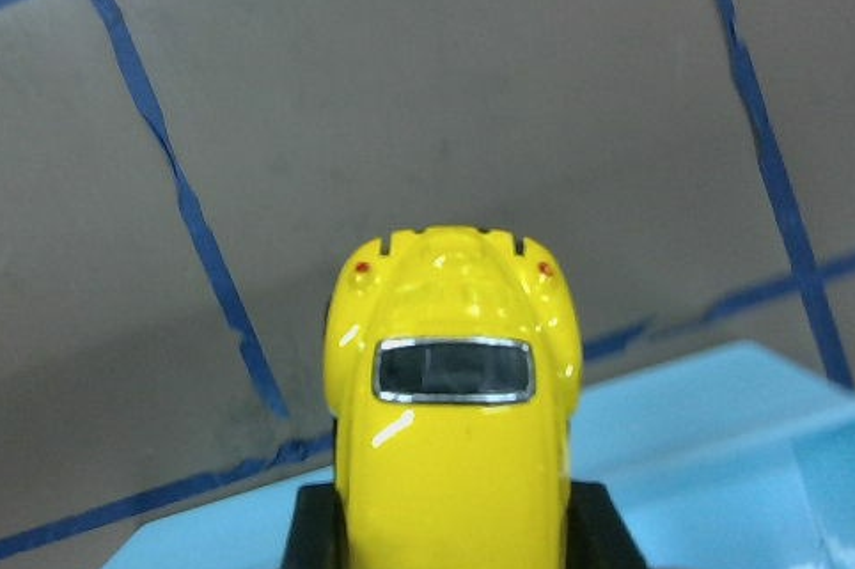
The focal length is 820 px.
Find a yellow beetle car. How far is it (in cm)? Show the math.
Location: (451, 337)
Edge pixels: (337, 444), (566, 444)
Size in pixels = 566 − 337 = 229 px
Real size ≈ 4.2 cm
Distance = focal length × real size / size in pixels = 820 × 4.2 / 229 = 15.0 cm
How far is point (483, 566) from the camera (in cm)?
14.0
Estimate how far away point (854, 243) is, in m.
0.34
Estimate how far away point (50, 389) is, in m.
0.39
